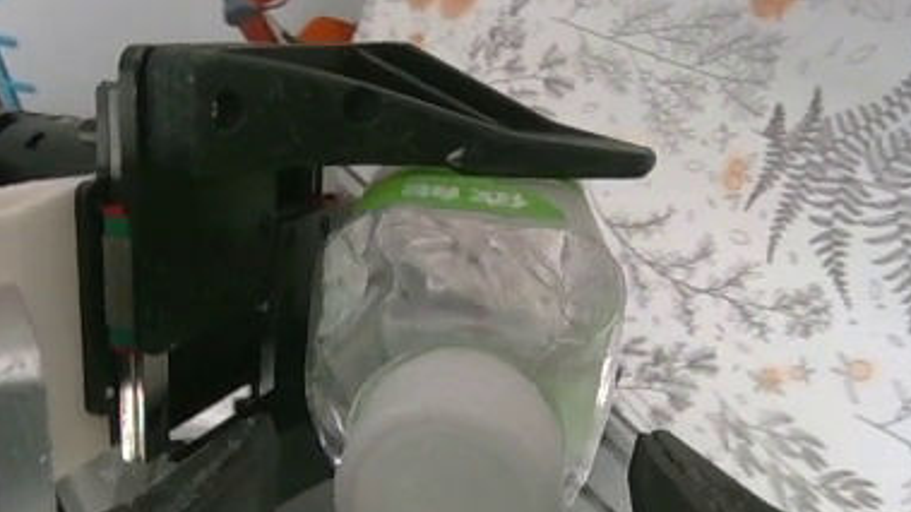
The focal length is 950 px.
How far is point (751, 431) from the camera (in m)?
0.425
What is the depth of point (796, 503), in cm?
40.7
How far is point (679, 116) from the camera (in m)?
0.465
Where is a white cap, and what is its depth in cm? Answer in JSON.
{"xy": [441, 481], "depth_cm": 12.7}
